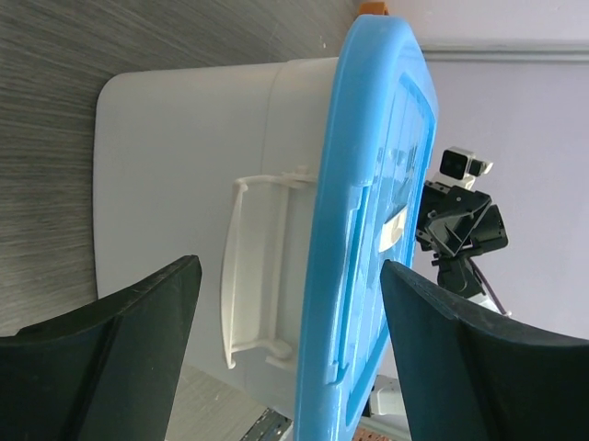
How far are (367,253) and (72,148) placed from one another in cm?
18.8

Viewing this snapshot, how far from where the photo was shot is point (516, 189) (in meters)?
0.849

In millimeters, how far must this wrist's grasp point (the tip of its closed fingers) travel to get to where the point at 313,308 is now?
22

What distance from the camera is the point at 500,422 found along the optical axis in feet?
0.221

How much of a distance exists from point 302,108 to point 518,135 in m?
0.867

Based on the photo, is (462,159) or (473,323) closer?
(473,323)

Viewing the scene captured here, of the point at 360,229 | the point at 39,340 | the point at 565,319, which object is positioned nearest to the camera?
the point at 39,340

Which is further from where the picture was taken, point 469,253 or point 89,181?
point 469,253

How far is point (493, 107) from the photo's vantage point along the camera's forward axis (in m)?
0.850

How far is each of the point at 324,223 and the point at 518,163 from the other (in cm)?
87.7

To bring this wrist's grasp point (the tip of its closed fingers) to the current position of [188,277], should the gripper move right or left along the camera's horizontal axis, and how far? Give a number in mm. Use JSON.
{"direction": "left", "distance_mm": 36}

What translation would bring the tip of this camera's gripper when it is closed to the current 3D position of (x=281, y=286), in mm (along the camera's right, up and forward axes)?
(-4, -13, 20)

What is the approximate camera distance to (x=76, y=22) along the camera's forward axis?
20.9 centimetres

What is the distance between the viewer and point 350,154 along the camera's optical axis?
0.141 m

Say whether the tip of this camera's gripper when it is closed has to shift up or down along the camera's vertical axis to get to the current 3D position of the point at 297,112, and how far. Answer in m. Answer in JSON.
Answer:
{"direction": "up", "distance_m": 0.066}

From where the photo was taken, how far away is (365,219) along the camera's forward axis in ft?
0.529

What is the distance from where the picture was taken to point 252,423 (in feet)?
1.811

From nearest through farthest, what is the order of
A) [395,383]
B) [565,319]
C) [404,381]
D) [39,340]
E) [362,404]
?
[39,340] < [404,381] < [362,404] < [395,383] < [565,319]

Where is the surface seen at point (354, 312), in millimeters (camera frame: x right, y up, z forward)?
(29, -44, 176)

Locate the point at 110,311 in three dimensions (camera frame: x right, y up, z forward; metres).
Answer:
(-0.044, -0.022, 0.086)

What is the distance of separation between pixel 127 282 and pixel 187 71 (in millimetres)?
138

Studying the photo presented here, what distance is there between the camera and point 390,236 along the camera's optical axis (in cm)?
26.2

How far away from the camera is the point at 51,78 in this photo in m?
0.202

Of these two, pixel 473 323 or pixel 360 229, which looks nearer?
pixel 473 323

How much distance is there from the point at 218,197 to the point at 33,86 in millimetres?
120

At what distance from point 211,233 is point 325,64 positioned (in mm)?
103

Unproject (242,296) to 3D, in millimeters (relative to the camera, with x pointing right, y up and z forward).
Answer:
(-24, -34, 164)
